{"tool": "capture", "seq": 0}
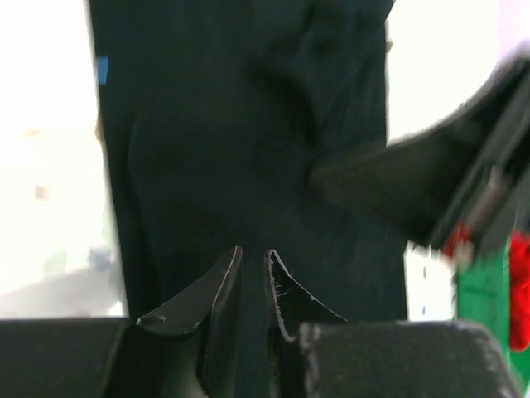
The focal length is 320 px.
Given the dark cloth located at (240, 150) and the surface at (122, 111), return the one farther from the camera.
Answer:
dark cloth located at (240, 150)
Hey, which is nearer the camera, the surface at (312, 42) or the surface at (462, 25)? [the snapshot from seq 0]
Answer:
surface at (312, 42)
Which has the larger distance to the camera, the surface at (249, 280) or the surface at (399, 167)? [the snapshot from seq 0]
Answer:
surface at (249, 280)
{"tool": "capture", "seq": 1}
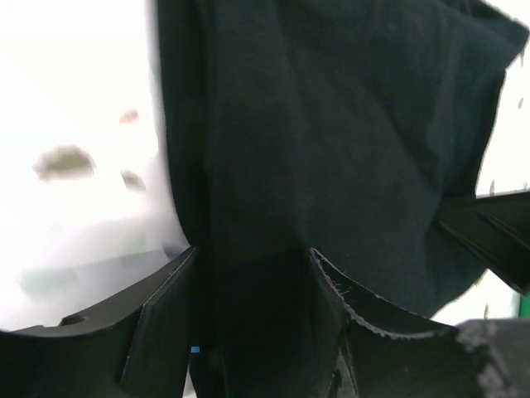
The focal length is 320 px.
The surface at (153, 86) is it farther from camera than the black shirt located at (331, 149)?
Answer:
No
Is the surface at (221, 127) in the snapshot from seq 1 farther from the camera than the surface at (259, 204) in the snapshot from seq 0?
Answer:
No
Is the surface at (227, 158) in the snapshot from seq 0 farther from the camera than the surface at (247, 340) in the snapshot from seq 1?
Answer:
Yes
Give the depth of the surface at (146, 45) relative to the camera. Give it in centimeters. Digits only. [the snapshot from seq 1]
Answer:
12.9
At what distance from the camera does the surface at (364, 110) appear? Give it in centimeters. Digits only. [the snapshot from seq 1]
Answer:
19.8
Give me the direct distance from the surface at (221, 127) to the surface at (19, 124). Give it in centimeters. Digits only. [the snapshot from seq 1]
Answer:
7.3
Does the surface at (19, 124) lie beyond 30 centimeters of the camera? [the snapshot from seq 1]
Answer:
No
